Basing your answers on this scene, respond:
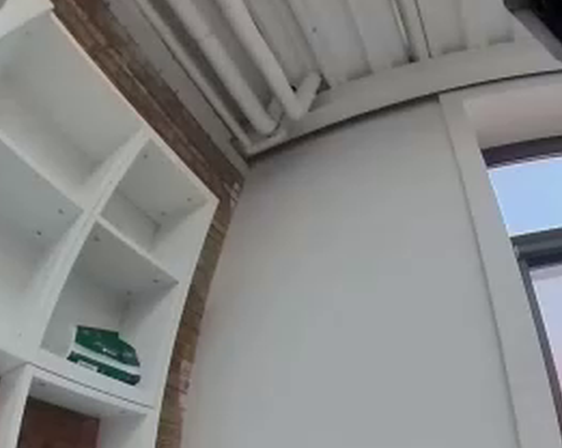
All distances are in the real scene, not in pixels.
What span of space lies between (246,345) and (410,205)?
781mm

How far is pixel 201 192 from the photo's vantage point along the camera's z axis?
1.134 meters

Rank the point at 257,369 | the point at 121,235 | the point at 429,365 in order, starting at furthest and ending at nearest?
1. the point at 257,369
2. the point at 121,235
3. the point at 429,365

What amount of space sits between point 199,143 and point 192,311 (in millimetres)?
837

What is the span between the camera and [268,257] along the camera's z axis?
1.403 meters

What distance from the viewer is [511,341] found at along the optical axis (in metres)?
0.611

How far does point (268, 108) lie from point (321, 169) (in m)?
0.448

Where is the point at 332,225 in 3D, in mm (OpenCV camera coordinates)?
(199, 1, 1314)

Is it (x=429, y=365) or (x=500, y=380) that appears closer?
(x=500, y=380)

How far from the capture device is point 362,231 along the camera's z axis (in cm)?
119.6

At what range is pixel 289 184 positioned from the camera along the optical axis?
1709 mm

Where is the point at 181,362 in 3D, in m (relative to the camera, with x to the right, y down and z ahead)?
(-0.394, 0.487, 1.197)

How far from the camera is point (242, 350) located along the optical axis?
1.142 meters

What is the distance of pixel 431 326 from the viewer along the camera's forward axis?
0.792 metres

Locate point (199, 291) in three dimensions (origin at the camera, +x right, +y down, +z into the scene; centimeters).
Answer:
(-34.9, 26.9, 142.1)

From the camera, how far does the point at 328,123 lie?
1.821 meters

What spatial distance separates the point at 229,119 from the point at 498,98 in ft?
4.264

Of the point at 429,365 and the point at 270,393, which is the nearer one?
the point at 429,365

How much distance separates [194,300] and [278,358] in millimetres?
509

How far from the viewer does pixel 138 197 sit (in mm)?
1167

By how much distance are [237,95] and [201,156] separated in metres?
0.347

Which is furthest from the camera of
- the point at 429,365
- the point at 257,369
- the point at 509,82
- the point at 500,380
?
the point at 509,82

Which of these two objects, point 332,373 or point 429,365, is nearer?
point 429,365
